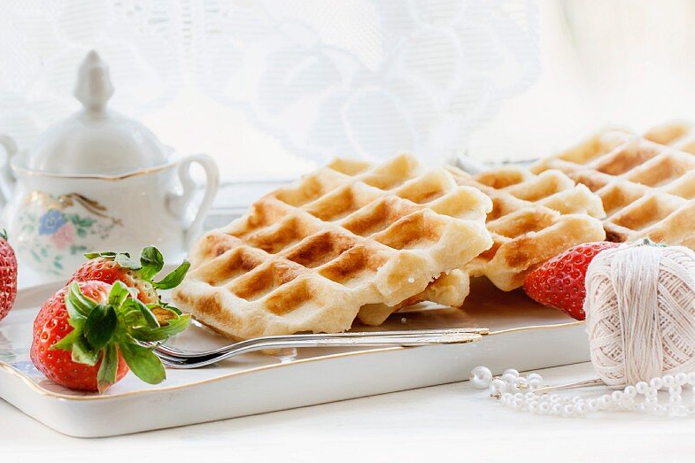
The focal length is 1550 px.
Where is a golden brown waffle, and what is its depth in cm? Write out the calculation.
Pixel: (334, 250)
Endpoints: (173, 297), (489, 201)
Size in the image = √((489 - 173)² + (297 - 201)²) = 330 px
True size ≈ 14.2 cm
Depth = focal length × true size / size in the image = 1550 × 14.2 / 330 = 66.7 cm
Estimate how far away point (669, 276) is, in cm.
58.1
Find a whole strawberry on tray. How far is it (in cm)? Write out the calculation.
Pixel: (100, 335)
Endpoints: (34, 341), (188, 326)
Size in the image = √((188 - 34)² + (341 - 326)²) = 155 px
True size ≈ 5.7 cm
Depth = focal length × true size / size in the image = 1550 × 5.7 / 155 = 57.0 cm
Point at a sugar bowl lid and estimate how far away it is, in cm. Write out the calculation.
Pixel: (96, 134)
Endpoints: (47, 129), (168, 148)
Size in the image = √((168 - 47)² + (148 - 129)²) = 122 px
True size ≈ 5.9 cm
Depth = focal length × true size / size in the image = 1550 × 5.9 / 122 = 75.0 cm
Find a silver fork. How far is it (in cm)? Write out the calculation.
Pixel: (316, 340)
Endpoints: (158, 355), (489, 331)
Size in the image = √((489 - 158)² + (355 - 331)²) = 332 px
True size ≈ 13.1 cm
Depth = focal length × true size / size in the image = 1550 × 13.1 / 332 = 61.2 cm
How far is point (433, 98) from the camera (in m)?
0.800
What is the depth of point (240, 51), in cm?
79.0
